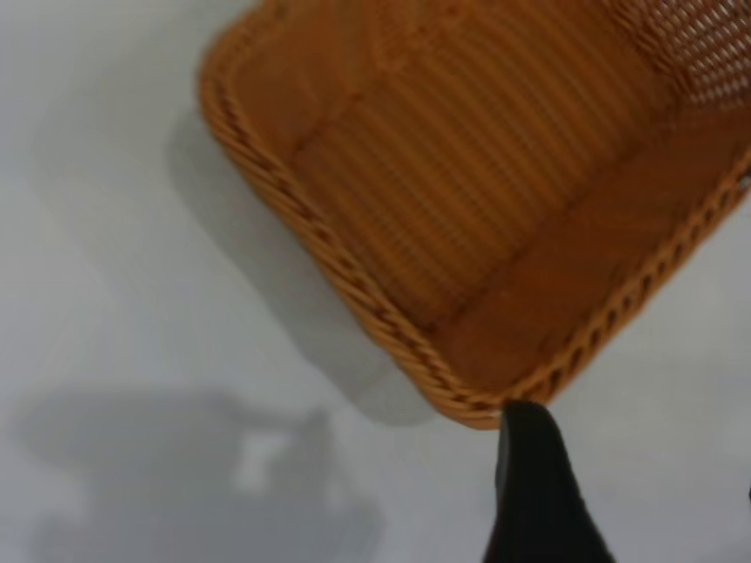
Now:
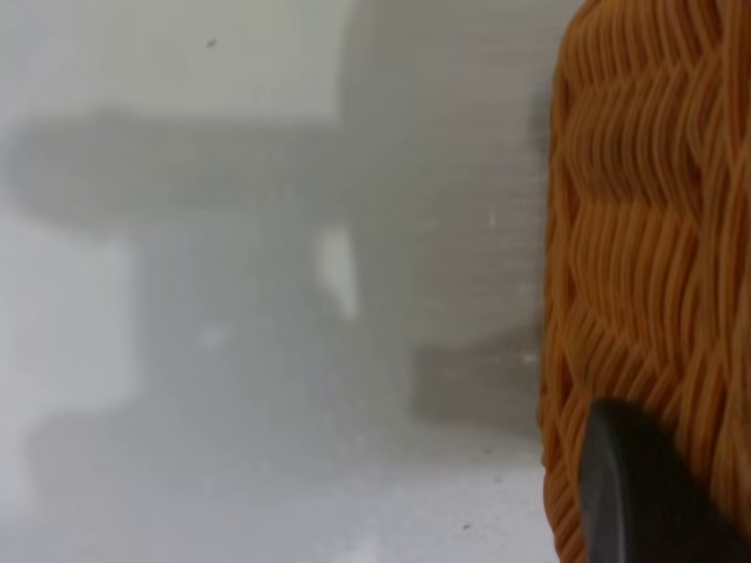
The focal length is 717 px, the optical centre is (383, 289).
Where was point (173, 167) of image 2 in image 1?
[169, 59]
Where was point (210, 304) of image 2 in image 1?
[179, 128]
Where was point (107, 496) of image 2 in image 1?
[110, 215]
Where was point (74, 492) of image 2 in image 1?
[93, 209]
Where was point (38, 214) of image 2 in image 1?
[99, 69]
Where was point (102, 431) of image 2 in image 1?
[113, 181]
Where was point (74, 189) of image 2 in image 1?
[119, 61]
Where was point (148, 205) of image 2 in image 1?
[154, 75]
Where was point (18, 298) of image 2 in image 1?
[82, 107]
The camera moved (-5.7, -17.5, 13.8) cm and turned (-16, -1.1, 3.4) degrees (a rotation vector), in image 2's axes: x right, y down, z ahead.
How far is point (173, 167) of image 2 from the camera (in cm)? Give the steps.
In image 1: (169, 59)
Lens distortion: small
Corrected for the turn = (169, 59) rotated by (16, 1.1, -3.4) degrees = (133, -173)
Disparity in y = -173 - 167 = -340 px
Pixels from centre = -173 - 289 = -462 px
Depth = (focal length × move down - pixels from centre × move ahead) / disparity = (717 × (-17.5) - (-462) × 13.8) / (-340) = (-12547.5 - (-6375.6)) / (-340) = -6171.9 / (-340) = 18.2 cm
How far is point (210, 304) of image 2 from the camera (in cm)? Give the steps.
In image 1: (179, 128)
Lens distortion: small
Corrected for the turn = (179, 128) rotated by (16, 1.1, -3.4) degrees = (156, -87)
Disparity in y = -87 - 304 = -391 px
Pixels from centre = -87 - 289 = -376 px
Depth = (focal length × move down - pixels from centre × move ahead) / disparity = (717 × (-17.5) - (-376) × 13.8) / (-391) = (-12547.5 - (-5188.8)) / (-391) = -7358.7 / (-391) = 18.8 cm
